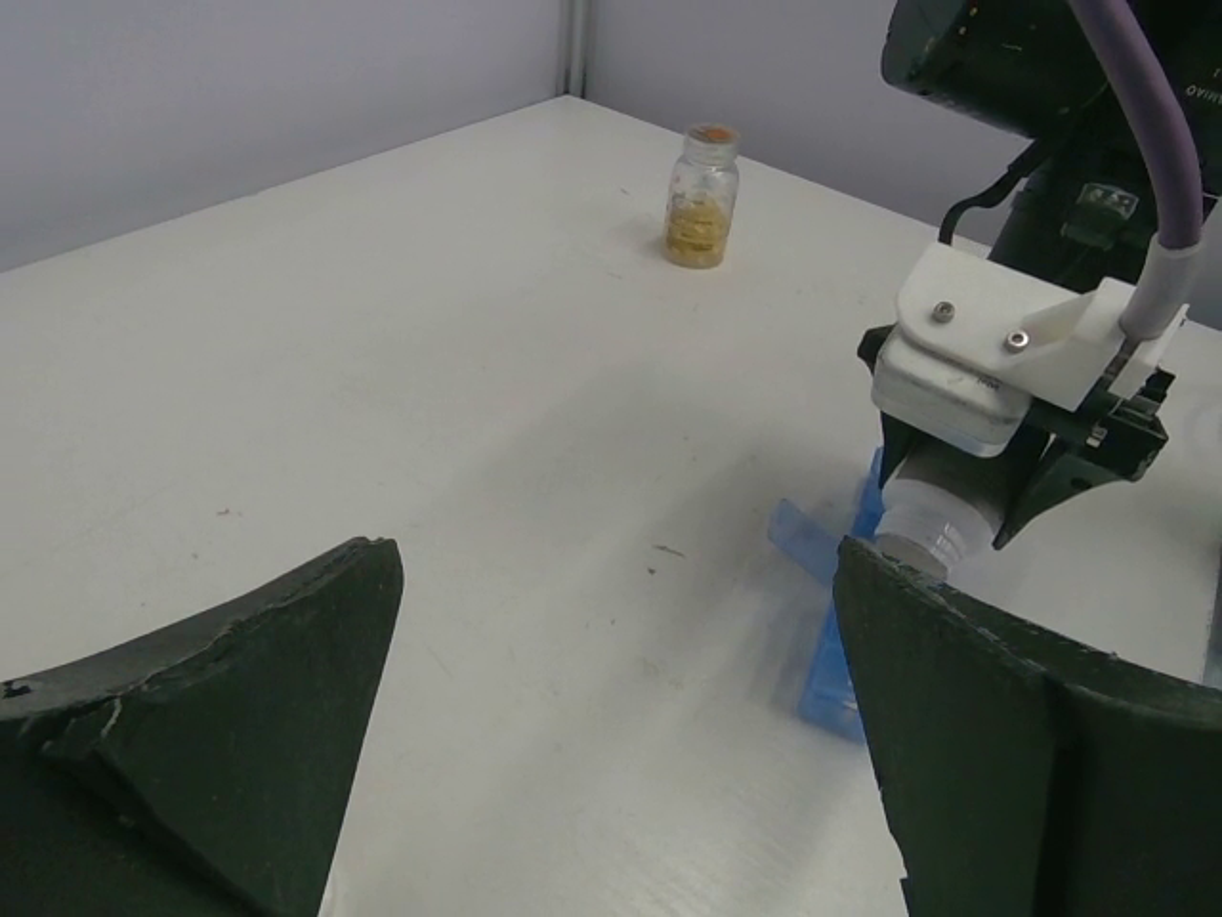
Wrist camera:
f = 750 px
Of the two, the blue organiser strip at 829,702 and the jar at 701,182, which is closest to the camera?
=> Pretty sure it's the blue organiser strip.
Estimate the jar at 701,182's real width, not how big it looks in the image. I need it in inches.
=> 2in or so.
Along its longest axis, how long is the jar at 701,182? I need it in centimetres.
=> Around 10cm, longest side.
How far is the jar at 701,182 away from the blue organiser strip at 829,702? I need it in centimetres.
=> About 39cm.
